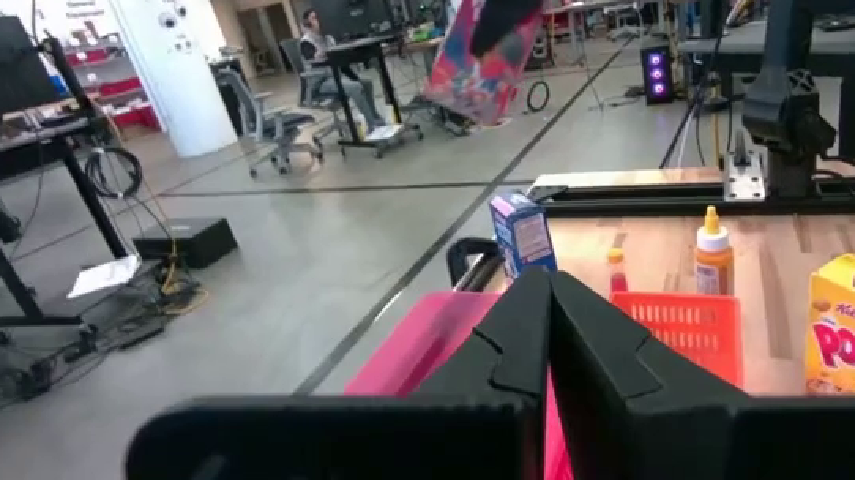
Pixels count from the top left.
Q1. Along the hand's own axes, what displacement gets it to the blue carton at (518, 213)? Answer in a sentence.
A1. Measured from the fingertips in the gripper's frame, the blue carton at (518, 213) lies 0.8 cm right, 14.0 cm down and 40.3 cm forward.

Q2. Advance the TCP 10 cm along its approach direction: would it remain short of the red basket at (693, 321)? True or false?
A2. true

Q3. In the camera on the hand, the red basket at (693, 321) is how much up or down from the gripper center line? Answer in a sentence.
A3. In the wrist view, the vertical jog that puts the tool tip in line with the red basket at (693, 321) is 20.4 cm down.

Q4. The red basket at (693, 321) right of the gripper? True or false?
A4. true

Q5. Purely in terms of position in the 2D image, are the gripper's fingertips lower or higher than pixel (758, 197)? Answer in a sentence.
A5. In the 2D image, the gripper's fingertips appear lower than pixel (758, 197).

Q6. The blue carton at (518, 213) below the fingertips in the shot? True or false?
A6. False.

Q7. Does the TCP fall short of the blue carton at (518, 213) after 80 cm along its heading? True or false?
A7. false

